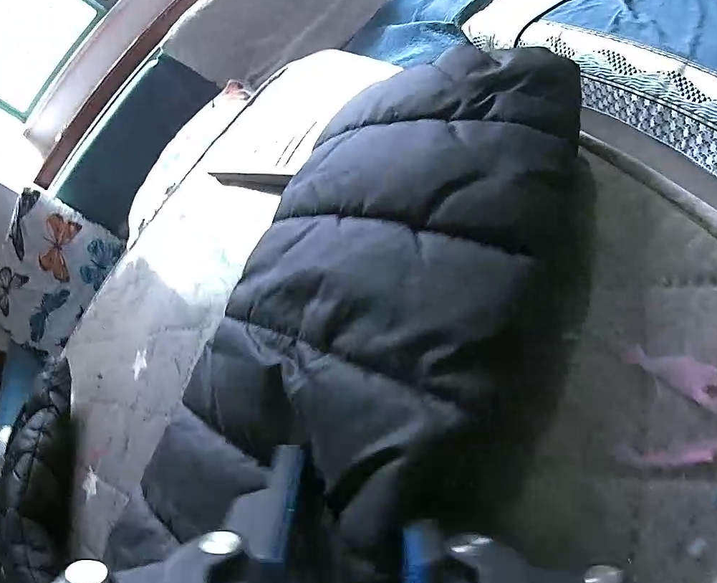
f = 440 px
> distance from the spot at (218,24) to the spot at (672,366)? Measure in centimeters. A rough figure will do. Answer in a sentence.
The Euclidean distance from the spot at (218,24) to the spot at (672,366) measures 140 cm.
> Judging from the image, how far is the spot at (49,551) from the spot at (83,208)? Measure in centimeters. A rough figure will do. Answer in a sentence.
The actual distance between the spot at (49,551) and the spot at (83,208) is close to 142 cm.
> If I'm looking through this camera, how far away is the spot at (672,366)? Measure in centimeters. A rough figure will do. Answer in a sentence.
From the lens, the spot at (672,366) is about 9 cm away.
> The spot at (43,570): more than 7.6 cm from the lens or not? (yes/no)
yes
> As seen in the photo, which lies farther from the camera: the spot at (218,24) or the spot at (49,551)? Answer in a sentence.
Between the spot at (218,24) and the spot at (49,551), the more distant from the lens is the spot at (218,24).
> Tell me the distance from the viewpoint to the spot at (83,208). Measure in centimeters. A rough figure will do. Answer in a sentence.
From where the picture was taken, the spot at (83,208) is about 130 cm away.
> how far away is the spot at (358,292) from the camera in this shot
Measure in centimeters. A rough figure will do. Answer in a sentence.
The estimated depth of the spot at (358,292) from the camera is 12 cm.
> depth from camera for the spot at (492,173)
Measure in centimeters. A rough figure will do. Answer in a sentence.
The distance between the lens and the spot at (492,173) is 12 cm.
